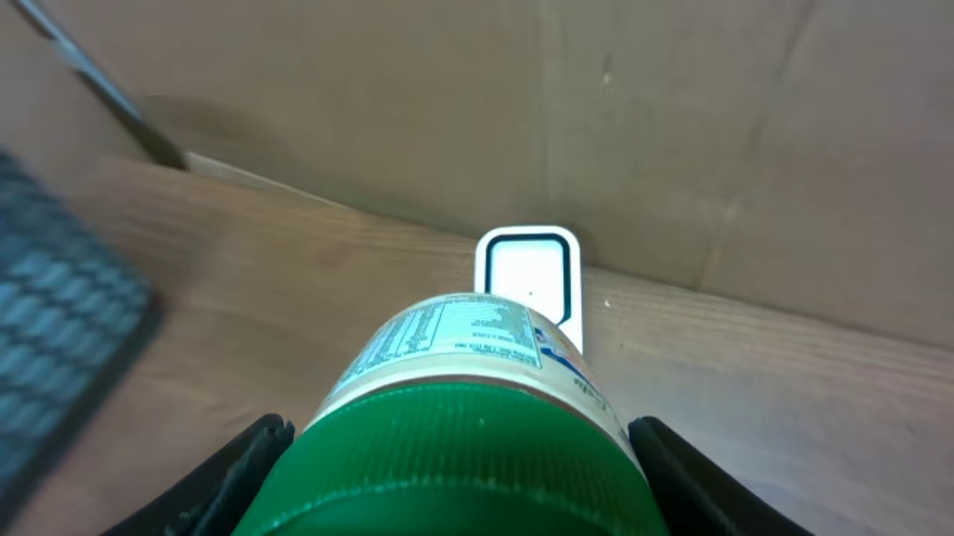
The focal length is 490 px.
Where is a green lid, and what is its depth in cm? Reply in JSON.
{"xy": [438, 459], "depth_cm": 5.9}
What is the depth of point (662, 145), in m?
0.36
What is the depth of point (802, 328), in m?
0.43
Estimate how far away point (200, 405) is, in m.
0.50
